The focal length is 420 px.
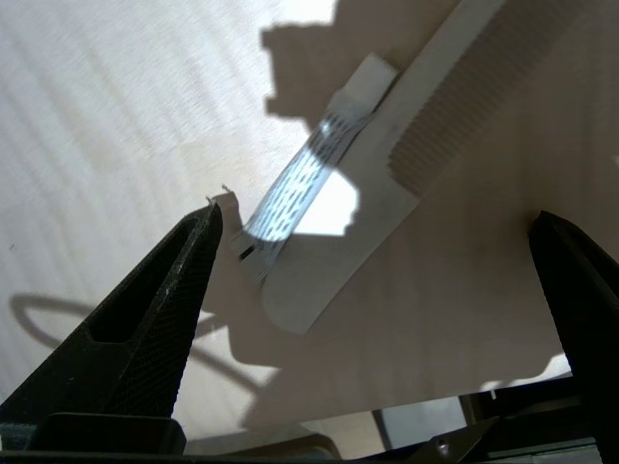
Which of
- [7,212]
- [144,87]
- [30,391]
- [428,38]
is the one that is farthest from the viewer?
[7,212]

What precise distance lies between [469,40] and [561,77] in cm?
2.6

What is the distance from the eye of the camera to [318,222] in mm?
135

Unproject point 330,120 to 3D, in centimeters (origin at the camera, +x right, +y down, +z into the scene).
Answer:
(0.6, -3.2, 12.3)

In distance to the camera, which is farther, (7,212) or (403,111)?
(7,212)

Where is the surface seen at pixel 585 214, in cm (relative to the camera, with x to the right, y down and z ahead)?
(8.2, -0.5, 11.7)

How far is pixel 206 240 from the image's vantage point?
0.377ft

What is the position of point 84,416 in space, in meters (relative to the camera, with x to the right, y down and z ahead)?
(-0.034, 0.028, 0.065)

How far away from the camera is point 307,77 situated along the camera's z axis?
0.12m

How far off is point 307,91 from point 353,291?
0.214ft

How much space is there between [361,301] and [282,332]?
3.2 centimetres

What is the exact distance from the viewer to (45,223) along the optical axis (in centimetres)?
15.5

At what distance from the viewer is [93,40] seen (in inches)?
5.08

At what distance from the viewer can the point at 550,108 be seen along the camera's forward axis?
0.11 m

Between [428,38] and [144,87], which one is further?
[144,87]

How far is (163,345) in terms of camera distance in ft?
0.29

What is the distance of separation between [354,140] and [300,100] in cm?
2.0

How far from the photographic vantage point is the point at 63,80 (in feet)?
0.44

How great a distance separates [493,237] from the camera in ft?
0.41

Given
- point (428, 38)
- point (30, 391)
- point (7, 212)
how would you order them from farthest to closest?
point (7, 212)
point (428, 38)
point (30, 391)

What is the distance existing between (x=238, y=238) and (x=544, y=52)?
4.14 inches

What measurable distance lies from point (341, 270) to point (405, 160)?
42 mm

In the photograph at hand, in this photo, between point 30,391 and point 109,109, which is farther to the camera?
point 109,109
